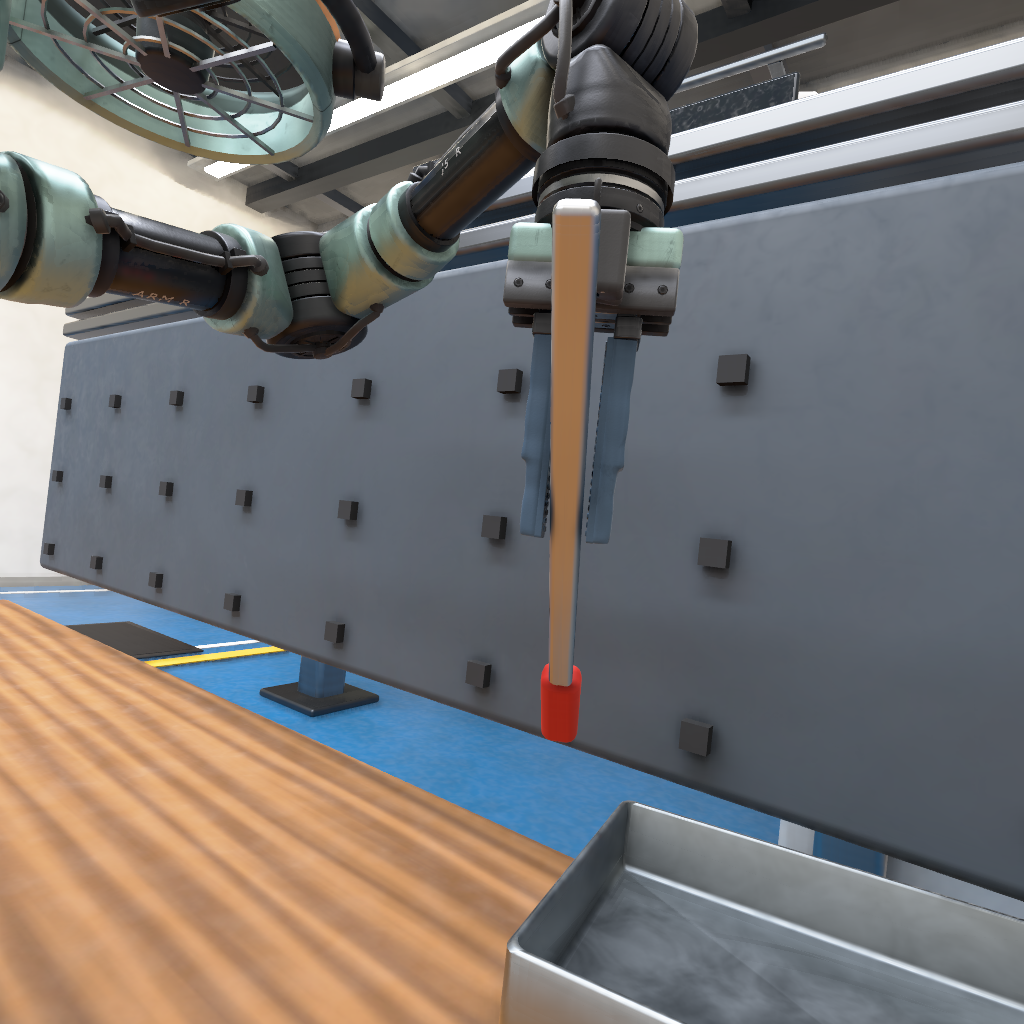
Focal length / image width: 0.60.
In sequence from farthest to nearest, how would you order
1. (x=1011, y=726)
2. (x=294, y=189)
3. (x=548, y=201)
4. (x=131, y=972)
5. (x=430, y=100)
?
1. (x=294, y=189)
2. (x=430, y=100)
3. (x=1011, y=726)
4. (x=131, y=972)
5. (x=548, y=201)

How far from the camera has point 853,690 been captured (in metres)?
0.602

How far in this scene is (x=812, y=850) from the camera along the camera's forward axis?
2211 mm

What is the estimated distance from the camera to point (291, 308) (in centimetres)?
46.5

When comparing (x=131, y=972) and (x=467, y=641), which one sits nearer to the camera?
(x=131, y=972)

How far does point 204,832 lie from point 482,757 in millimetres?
2693

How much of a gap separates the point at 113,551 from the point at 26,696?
21.11 inches

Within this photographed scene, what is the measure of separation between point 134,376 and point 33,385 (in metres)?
6.468

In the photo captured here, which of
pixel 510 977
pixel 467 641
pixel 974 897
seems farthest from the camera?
pixel 974 897

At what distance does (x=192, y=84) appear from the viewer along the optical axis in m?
0.503

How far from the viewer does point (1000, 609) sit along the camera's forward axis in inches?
21.37

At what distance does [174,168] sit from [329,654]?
336.59 inches

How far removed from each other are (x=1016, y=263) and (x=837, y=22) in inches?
226.25

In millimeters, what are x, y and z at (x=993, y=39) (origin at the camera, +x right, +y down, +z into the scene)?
(3533, -3467, 4592)

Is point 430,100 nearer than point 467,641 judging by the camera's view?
No

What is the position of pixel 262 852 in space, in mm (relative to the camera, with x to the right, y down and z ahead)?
(-263, 359, 661)

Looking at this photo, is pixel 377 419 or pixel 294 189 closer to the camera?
pixel 377 419

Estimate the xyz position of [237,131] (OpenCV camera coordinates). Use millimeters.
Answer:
(-264, -366, 603)

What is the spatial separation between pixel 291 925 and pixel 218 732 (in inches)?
19.53

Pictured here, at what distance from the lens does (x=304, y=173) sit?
746.8 cm

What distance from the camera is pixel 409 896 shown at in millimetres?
612

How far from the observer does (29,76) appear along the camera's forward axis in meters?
6.242

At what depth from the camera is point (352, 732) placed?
11.059ft
